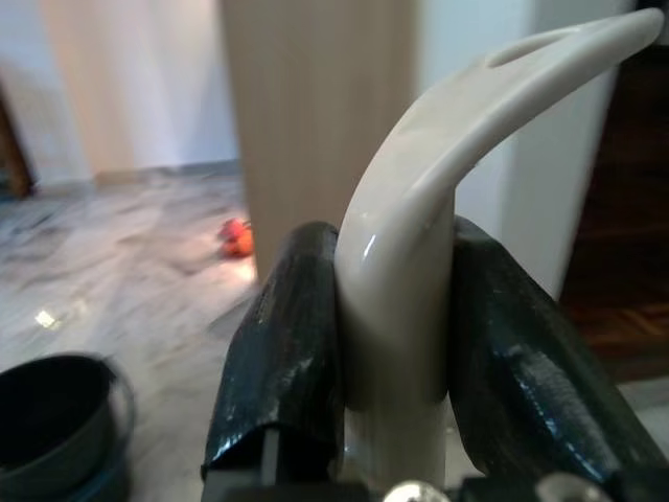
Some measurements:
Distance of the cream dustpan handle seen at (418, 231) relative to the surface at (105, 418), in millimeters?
roughly 919 mm
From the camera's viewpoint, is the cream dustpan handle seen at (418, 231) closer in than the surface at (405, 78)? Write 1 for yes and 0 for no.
1
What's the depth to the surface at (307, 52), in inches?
roughly 35.9 in
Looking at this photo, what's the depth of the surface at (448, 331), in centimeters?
roughly 6.9 cm
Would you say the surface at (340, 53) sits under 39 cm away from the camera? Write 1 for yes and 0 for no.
0
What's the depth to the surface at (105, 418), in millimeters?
roughly 796 mm
